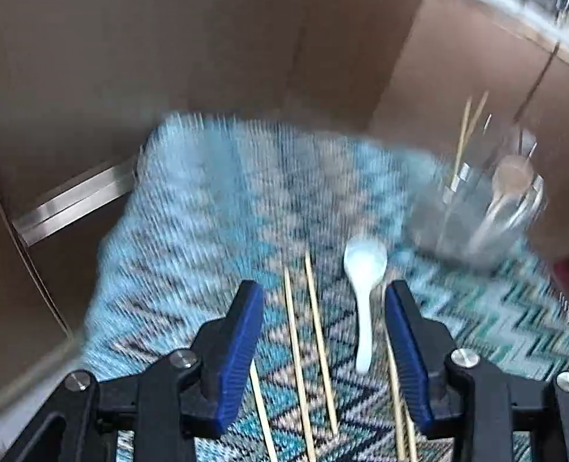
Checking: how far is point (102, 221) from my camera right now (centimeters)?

49.6 centimeters

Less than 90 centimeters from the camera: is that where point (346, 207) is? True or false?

true

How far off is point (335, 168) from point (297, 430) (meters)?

0.356 meters

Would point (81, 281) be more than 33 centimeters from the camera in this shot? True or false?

true

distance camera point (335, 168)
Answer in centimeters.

51.1 centimeters

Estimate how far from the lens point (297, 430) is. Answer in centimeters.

27.3 centimeters

